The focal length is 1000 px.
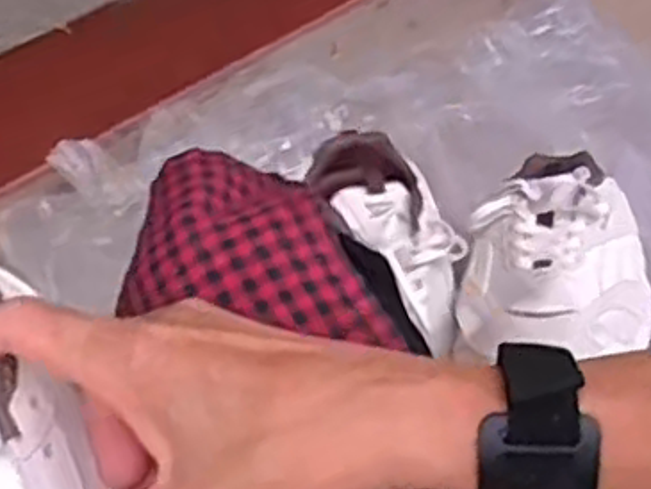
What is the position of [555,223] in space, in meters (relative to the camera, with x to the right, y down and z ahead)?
(0.183, -0.016, 0.779)

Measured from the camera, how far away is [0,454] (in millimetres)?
355

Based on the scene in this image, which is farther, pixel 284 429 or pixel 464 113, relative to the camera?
pixel 464 113

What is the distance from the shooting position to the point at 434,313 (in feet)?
2.602

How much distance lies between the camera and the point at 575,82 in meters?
1.035

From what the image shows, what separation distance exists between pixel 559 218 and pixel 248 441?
1.718 feet

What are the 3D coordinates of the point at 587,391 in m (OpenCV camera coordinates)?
(0.079, 0.044, 0.297)

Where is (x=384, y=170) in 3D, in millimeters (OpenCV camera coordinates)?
(49, -61, 823)

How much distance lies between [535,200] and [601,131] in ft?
0.661

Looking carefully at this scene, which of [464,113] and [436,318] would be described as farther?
[464,113]

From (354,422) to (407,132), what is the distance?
717mm

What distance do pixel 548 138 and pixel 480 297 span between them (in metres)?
0.290

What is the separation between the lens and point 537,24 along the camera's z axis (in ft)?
3.531

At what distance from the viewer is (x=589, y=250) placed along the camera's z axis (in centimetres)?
77.4

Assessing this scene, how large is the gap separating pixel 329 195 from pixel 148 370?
48.6cm

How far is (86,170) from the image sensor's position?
0.975 m

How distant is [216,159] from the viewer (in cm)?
45.8

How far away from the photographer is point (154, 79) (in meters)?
1.200

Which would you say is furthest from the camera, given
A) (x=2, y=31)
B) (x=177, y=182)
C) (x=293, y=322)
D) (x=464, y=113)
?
(x=2, y=31)

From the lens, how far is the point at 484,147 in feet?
3.267

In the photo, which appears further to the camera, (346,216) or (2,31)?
(2,31)

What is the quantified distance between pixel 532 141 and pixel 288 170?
0.817ft

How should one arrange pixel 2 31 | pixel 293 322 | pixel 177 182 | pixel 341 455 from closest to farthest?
1. pixel 341 455
2. pixel 293 322
3. pixel 177 182
4. pixel 2 31
